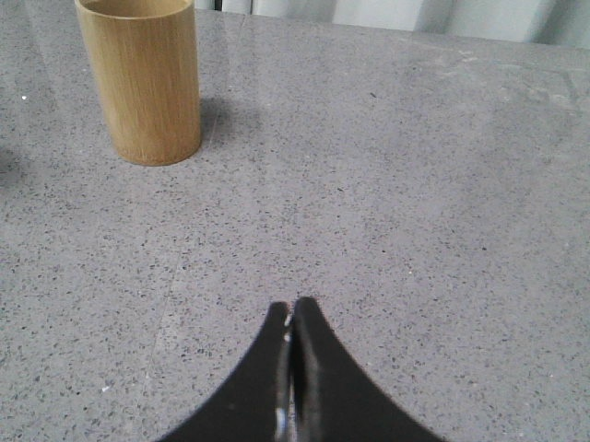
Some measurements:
Measured from the camera, pixel (569,266) is 35.7 cm away.
Relative to the camera, pixel (362,395) sits at a depth of 7.3 cm.
The depth at pixel (360,175) is 41.5 cm.
In this photo, of pixel (221,271) and pixel (523,122), the one closer to the camera is pixel (221,271).
The range from the camera to pixel (291,264) is 33.2 cm.
Pixel (206,311) has a depth from the camera of 29.7 cm.
